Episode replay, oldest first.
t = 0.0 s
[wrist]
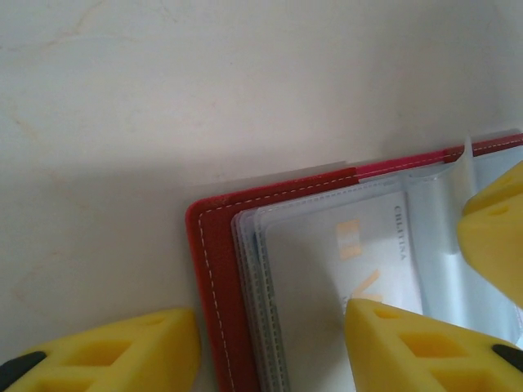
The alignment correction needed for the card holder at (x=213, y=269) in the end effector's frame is 1.4 centimetres to the left and 2.0 centimetres up.
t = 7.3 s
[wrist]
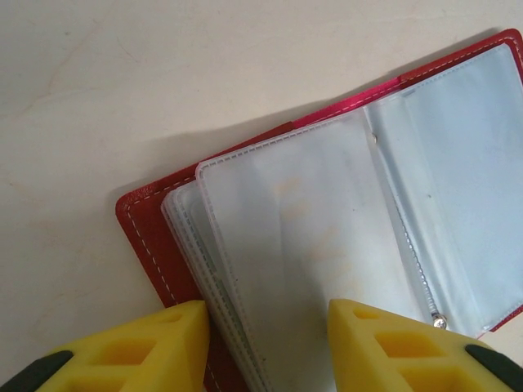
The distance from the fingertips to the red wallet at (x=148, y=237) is 4.1 centimetres.
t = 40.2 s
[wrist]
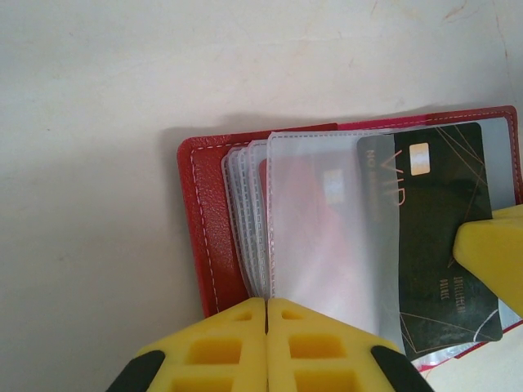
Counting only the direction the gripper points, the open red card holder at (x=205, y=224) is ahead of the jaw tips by 0.8 centimetres.
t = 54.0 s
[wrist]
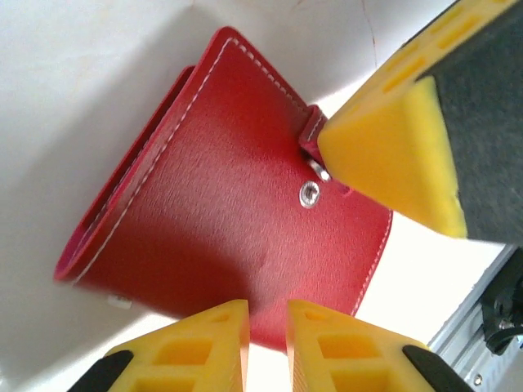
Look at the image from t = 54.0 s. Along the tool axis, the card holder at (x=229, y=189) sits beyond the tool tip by 1.2 centimetres.
